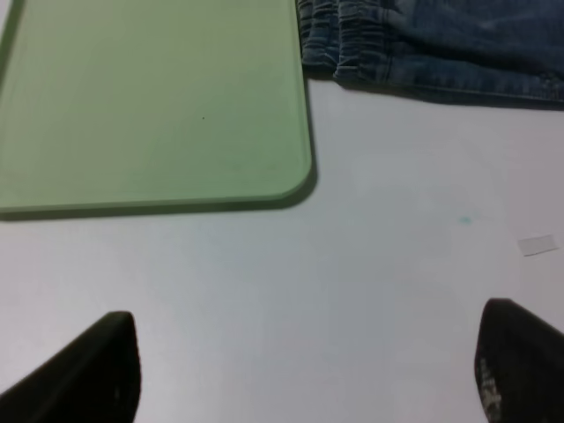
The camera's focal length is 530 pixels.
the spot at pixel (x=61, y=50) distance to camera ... 41.9 cm.
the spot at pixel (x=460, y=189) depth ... 35.8 cm.
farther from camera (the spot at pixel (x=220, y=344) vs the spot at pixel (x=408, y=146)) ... The spot at pixel (x=408, y=146).
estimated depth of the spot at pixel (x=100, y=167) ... 36.4 cm.
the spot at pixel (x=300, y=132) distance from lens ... 38.1 cm.
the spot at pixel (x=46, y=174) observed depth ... 36.1 cm.
